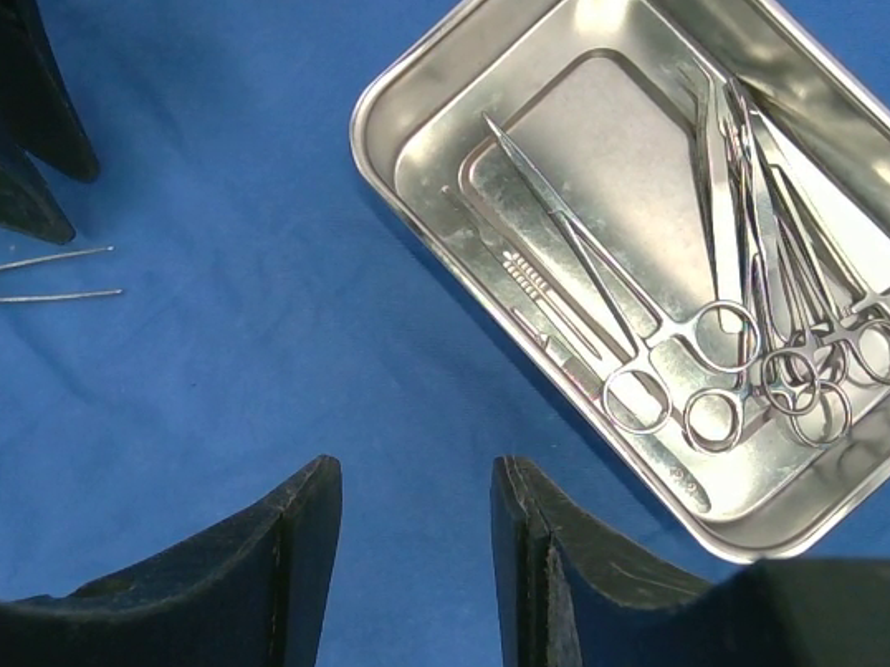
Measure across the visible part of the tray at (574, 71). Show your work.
True span ≈ 15.8 cm
Edges: (537, 367), (851, 78)
Span in the image = √((851 − 537)² + (367 − 78)²) = 427 px
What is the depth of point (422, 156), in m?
0.294
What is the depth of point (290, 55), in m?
0.302
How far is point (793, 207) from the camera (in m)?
0.275
